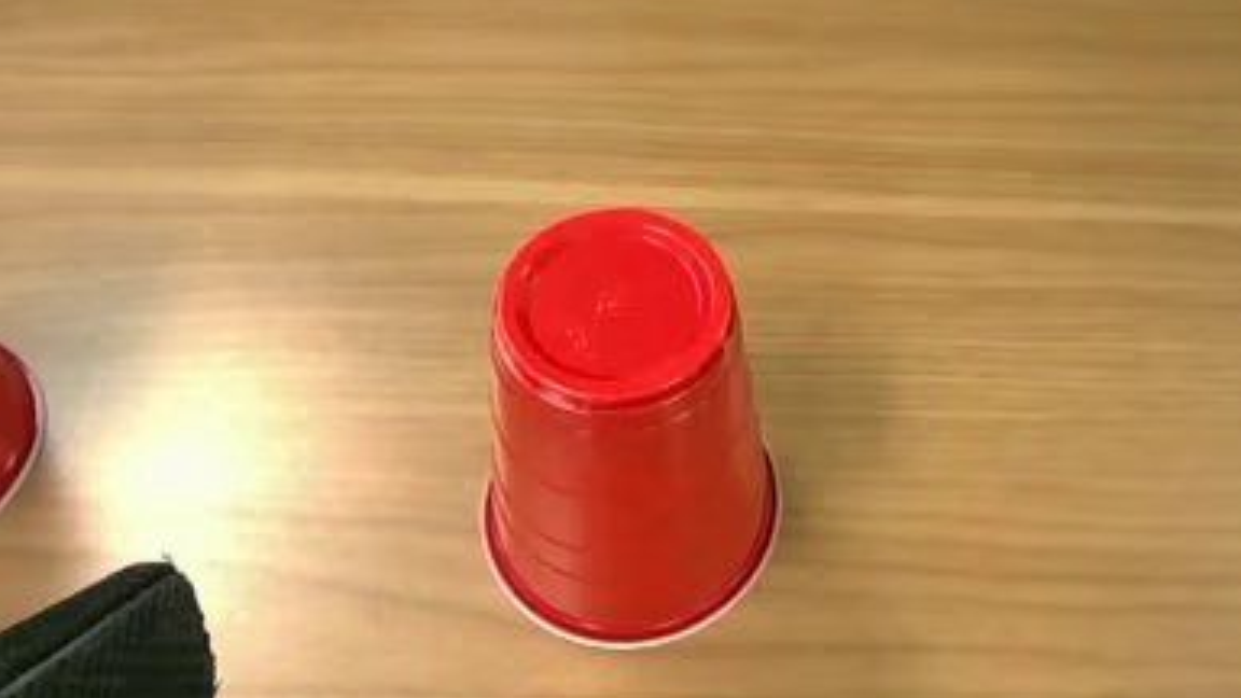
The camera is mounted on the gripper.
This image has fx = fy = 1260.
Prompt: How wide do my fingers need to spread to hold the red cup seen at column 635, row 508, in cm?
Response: 7.3

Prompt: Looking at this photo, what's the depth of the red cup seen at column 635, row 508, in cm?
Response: 33.8

